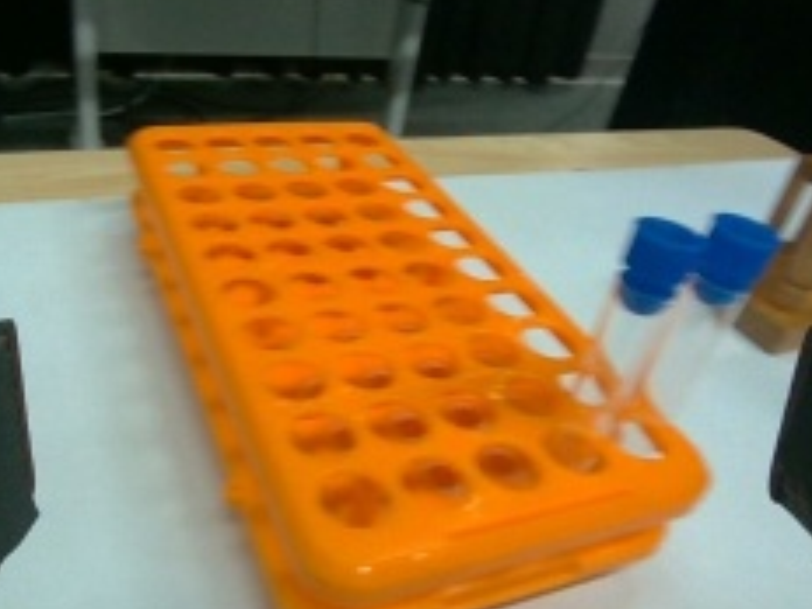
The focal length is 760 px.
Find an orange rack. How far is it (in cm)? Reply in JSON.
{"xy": [435, 495], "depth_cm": 19.4}
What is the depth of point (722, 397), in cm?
32.3
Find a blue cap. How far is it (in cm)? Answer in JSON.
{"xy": [743, 243], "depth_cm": 17.9}
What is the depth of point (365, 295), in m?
0.26
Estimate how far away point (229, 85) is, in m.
2.22
